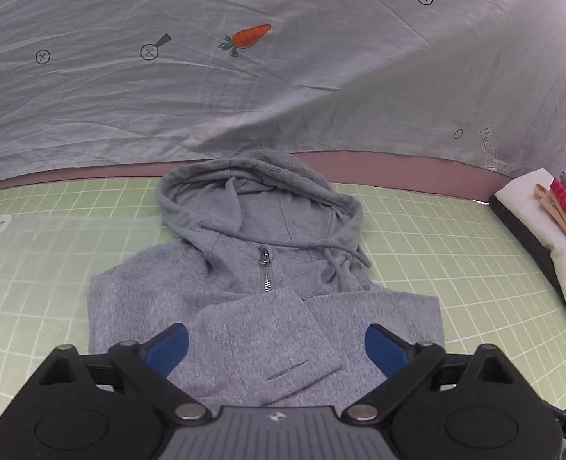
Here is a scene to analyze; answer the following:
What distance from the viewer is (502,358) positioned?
71 mm

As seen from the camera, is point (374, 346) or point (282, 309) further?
point (282, 309)

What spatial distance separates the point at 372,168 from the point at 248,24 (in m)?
0.327

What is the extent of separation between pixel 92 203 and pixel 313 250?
1.077ft

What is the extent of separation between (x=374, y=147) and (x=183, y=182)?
332mm

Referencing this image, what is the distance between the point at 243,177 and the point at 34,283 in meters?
0.319

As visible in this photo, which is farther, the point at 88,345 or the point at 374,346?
the point at 88,345

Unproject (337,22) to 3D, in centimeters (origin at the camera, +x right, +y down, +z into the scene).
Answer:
(7.8, -29.7, 33.1)

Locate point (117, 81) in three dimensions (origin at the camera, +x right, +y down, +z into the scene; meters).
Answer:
(-0.251, -0.238, 0.355)

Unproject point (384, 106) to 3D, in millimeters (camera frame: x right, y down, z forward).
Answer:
(176, -218, 454)

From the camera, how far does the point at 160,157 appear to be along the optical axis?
0.433m

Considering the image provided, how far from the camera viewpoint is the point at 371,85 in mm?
411

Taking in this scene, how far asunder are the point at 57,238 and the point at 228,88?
0.320m

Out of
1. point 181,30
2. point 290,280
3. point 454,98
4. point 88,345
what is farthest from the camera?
point 454,98

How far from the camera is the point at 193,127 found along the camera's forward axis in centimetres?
42.6

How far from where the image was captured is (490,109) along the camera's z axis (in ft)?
1.516

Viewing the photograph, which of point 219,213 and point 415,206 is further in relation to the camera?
point 415,206

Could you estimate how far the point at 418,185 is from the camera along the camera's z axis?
0.545 metres

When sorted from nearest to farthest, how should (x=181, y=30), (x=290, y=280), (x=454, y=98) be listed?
1. (x=290, y=280)
2. (x=181, y=30)
3. (x=454, y=98)

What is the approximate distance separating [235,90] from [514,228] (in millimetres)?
630

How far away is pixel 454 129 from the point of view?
49.7 cm

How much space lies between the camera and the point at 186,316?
0.238 meters

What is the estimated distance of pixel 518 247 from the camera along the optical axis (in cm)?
47.4
